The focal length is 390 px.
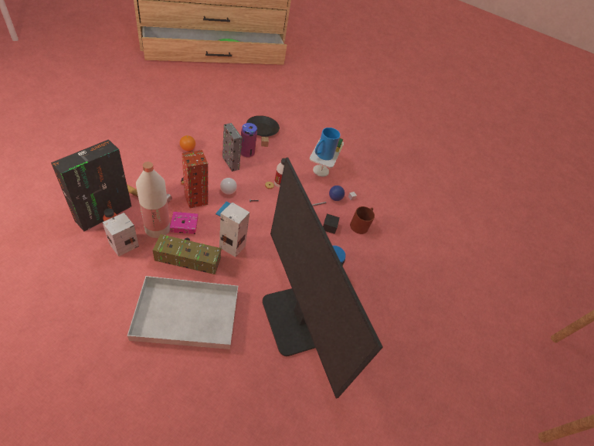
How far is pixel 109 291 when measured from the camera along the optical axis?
1.24 m

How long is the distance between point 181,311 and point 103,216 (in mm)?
467

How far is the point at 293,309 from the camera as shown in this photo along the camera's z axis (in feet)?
4.28

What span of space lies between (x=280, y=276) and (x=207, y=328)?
311 millimetres

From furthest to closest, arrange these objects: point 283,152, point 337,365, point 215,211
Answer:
point 283,152, point 215,211, point 337,365

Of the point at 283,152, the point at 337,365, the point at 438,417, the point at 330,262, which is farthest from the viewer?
the point at 283,152

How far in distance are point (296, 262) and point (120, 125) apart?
111.0 centimetres

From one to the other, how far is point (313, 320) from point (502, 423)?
67.7cm

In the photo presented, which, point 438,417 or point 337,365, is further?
point 438,417

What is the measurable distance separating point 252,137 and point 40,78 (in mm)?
1080

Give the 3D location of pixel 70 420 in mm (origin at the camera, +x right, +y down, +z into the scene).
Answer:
(-582, 508, 1005)

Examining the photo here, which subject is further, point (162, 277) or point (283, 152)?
point (283, 152)

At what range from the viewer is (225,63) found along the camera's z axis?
87.06 inches

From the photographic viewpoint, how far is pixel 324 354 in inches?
42.63

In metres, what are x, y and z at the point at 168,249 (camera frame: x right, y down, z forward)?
(-0.427, 0.087, 1.305)

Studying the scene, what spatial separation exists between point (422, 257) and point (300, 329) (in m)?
0.61

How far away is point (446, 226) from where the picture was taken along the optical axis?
1.70 meters

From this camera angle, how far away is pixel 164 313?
48.28 inches

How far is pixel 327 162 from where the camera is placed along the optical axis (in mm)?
1632

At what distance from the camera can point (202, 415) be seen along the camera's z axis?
106.6 cm

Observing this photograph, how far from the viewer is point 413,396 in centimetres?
120.0

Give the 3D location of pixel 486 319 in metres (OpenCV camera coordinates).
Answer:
(0.691, 0.352, 1.427)
